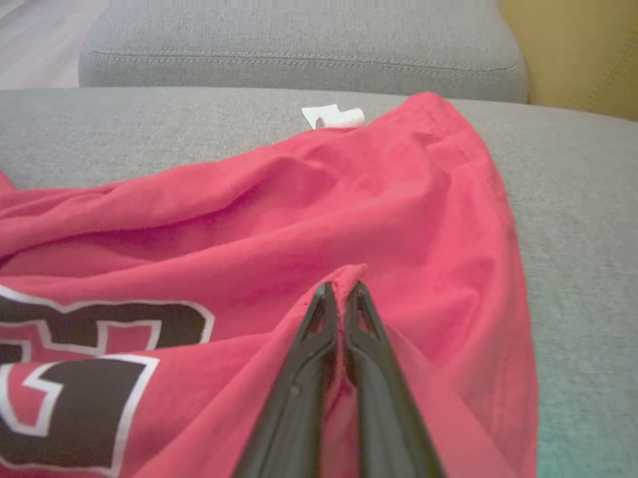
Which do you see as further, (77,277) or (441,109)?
(441,109)

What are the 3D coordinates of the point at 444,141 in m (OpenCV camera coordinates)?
(0.067, -0.051, 0.174)

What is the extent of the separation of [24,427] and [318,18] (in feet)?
1.379

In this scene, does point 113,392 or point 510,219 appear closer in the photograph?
point 113,392

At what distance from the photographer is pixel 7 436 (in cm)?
7.9

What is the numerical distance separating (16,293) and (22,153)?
0.451 ft

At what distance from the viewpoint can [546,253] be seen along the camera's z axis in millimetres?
148

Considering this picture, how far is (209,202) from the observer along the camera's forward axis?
138mm

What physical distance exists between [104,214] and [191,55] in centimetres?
31.4

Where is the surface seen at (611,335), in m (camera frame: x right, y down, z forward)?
(0.121, 0.040, 0.123)

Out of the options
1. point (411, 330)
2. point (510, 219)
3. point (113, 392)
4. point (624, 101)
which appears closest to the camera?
point (113, 392)

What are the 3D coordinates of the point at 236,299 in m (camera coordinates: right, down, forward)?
(-0.029, 0.022, 0.118)

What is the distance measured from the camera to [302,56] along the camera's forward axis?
0.363 m

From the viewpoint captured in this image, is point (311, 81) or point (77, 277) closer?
point (77, 277)

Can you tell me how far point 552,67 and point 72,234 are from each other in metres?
0.490

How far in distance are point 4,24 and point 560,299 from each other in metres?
1.908

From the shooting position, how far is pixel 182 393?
0.288 feet

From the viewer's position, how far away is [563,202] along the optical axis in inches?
6.79

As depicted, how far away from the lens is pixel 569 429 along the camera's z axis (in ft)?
0.332

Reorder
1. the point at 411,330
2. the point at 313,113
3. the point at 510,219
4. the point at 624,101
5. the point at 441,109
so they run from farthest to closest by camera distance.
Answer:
the point at 624,101, the point at 313,113, the point at 441,109, the point at 510,219, the point at 411,330

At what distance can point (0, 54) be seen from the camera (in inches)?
43.98

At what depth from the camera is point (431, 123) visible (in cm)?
18.5

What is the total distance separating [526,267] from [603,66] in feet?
1.093
